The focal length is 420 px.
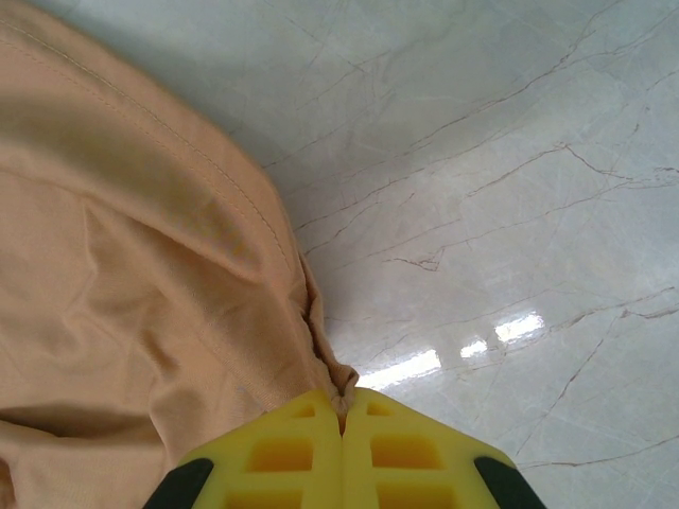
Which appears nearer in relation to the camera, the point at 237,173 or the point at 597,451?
the point at 237,173

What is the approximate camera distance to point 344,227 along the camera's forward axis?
163 mm

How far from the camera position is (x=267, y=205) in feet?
0.50

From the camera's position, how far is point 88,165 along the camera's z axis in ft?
0.52

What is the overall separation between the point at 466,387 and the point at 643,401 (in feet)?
0.24

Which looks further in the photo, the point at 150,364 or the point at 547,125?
the point at 150,364

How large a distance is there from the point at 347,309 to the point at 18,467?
0.17 m

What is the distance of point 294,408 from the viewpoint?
8.0cm

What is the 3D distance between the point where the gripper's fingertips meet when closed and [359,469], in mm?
32

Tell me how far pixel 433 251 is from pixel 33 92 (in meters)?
0.17

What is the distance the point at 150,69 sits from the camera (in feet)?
0.51

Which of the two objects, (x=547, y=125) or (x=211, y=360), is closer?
(x=547, y=125)

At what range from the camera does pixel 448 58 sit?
0.15m

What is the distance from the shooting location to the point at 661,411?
17.1cm

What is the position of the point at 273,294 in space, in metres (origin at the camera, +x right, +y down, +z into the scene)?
(-0.024, 0.015, 0.160)

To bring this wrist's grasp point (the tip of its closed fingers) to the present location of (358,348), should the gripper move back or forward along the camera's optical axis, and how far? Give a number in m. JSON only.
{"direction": "forward", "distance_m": 0.082}

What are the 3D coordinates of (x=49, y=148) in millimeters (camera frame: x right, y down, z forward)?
(-109, -41, 157)

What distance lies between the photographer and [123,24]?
5.97 inches

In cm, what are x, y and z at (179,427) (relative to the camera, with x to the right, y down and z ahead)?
(-6.9, 7.6, 18.4)

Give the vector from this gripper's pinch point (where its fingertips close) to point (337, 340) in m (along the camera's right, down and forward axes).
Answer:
(0.000, 0.001, 0.082)

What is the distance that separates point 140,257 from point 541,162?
158mm

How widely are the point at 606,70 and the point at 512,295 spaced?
86 mm

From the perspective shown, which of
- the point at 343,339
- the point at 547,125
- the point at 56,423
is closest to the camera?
the point at 547,125

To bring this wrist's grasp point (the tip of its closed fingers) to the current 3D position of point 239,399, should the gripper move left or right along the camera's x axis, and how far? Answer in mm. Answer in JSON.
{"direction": "left", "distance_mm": 42}

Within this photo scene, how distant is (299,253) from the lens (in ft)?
0.53

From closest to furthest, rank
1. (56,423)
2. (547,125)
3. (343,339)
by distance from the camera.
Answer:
(547,125), (343,339), (56,423)

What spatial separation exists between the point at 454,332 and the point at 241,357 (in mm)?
86
